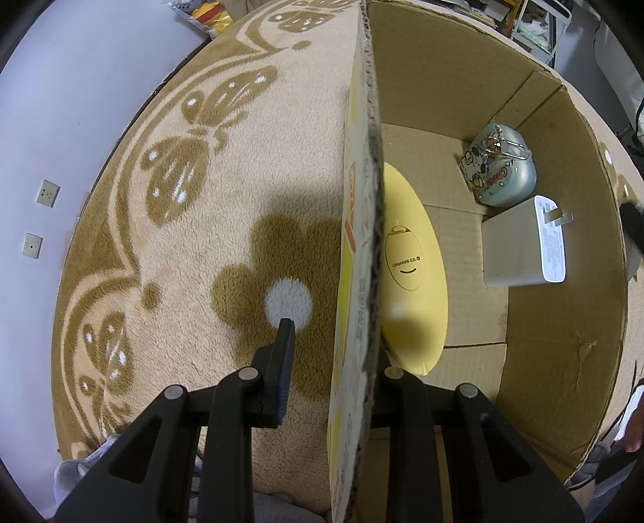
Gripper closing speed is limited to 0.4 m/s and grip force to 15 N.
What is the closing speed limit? The closing speed limit is 0.4 m/s.
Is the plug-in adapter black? No, the adapter with the prongs is white.
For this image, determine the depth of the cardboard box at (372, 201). ~1.8 inches
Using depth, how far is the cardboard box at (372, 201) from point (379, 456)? ~6.9 inches
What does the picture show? A black two-fingered gripper reaches toward an open cardboard box holding a few small items, on a brown and beige patterned blanket.
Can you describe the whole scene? A wide-angle view looks down on a fuzzy beige blanket with brown flowers and butterflies, where an open box holds a yellow oval case, a white adapter and a small pale tin with a metal clasp. Black gripper fingers come in from the bottom, one of them over the box. A pale wall with two outlet-like plates is on the left, and there is some clutter in the background.
